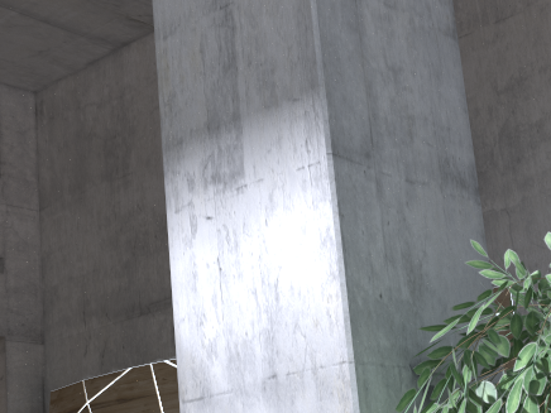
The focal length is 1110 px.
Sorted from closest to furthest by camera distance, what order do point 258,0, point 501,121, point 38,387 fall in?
point 258,0
point 501,121
point 38,387

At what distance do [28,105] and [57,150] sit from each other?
48cm

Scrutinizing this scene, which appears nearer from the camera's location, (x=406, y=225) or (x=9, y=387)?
(x=406, y=225)

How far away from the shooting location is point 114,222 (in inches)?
296

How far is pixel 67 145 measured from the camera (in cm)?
799

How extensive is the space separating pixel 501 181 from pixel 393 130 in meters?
3.64

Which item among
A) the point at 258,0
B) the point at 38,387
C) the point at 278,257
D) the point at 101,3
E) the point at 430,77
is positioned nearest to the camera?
the point at 278,257

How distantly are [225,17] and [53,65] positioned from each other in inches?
237

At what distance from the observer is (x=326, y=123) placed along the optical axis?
1907 millimetres

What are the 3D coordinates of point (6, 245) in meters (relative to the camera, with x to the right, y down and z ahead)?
(-1.87, 0.28, 7.78)

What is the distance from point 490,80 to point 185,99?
3832mm

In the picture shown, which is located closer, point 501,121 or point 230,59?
point 230,59

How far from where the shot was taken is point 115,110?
7.70 metres

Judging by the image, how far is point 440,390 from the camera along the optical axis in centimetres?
171

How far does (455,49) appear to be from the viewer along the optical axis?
2.34 m

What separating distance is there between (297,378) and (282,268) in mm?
194

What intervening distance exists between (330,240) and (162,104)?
1.73 ft

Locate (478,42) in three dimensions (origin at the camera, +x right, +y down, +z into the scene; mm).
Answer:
(1062, -856, 5822)

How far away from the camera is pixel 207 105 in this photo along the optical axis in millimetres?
2105

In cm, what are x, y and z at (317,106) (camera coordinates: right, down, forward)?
(7, -17, 192)

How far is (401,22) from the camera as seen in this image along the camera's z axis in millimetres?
2189

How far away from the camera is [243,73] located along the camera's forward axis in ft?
6.74

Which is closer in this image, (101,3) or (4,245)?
(101,3)
